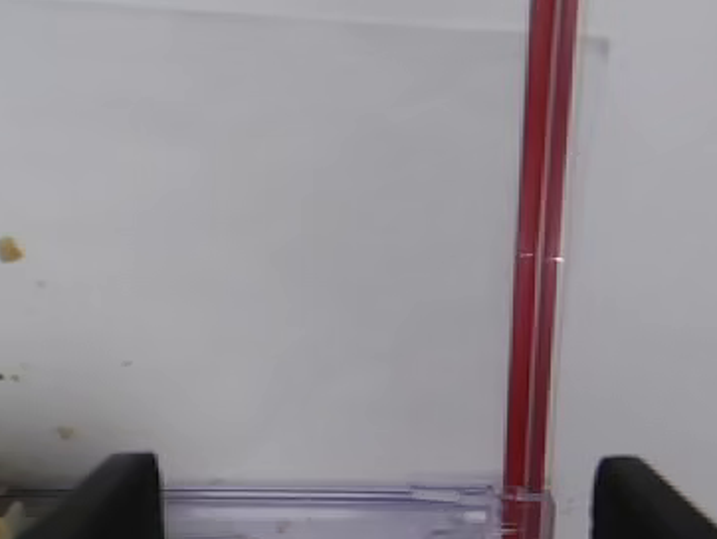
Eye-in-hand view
Q1. Check whether the point at [177, 532] lies at a greater depth than the point at [591, 56].
A. No
B. Yes
A1. B. Yes

Q2. depth from camera for the point at [280, 314]
A. 23.7 cm
B. 40.3 cm
C. 116.9 cm
D. 68.7 cm
A2. A. 23.7 cm

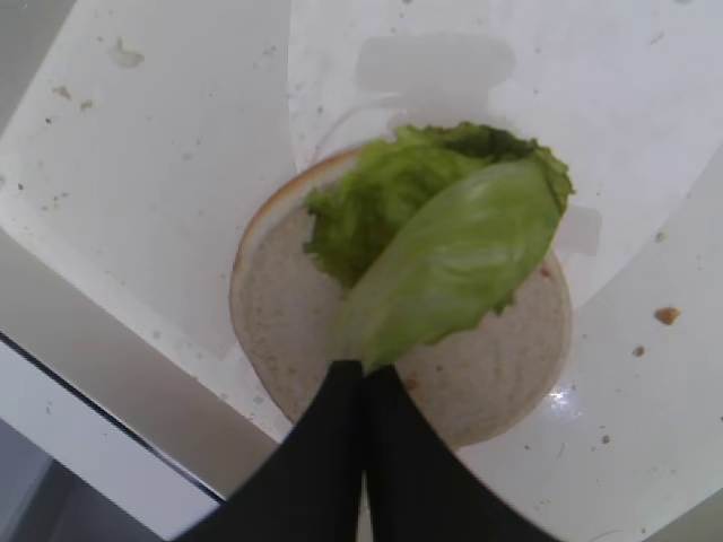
Q3. Check whether the point at [262, 456] lies at a greater depth than the point at [426, 84].
A. Yes
B. No
A3. A. Yes

Q4. depth from camera for the point at [424, 124]
A. 22.7 cm
B. 14.6 cm
A4. B. 14.6 cm

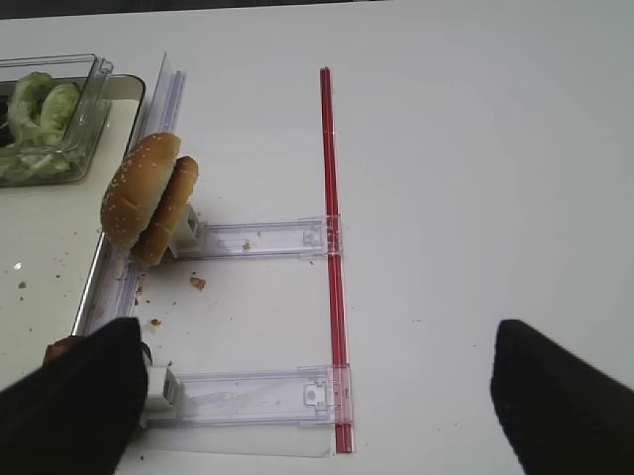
Q5. Check whether the point at [48, 24] lies at a greater depth than the point at [44, 182].
A. Yes
B. No
A5. A. Yes

Q6. depth from camera for the point at [125, 27]
A. 60.5 cm
B. 29.8 cm
A6. A. 60.5 cm

